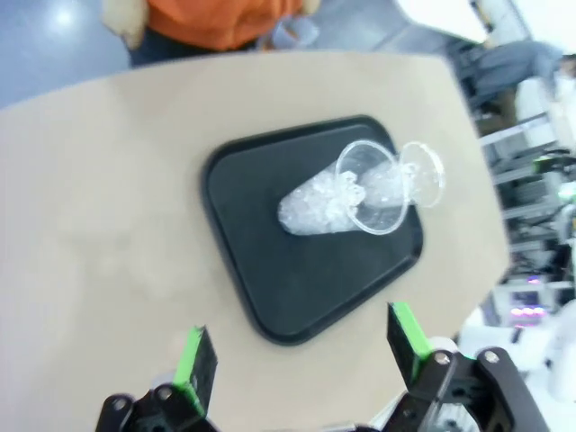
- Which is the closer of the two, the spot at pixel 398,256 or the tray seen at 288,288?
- the tray seen at 288,288
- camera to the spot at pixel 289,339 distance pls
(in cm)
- 40.4 centimeters
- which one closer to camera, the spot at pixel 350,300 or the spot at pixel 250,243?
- the spot at pixel 250,243
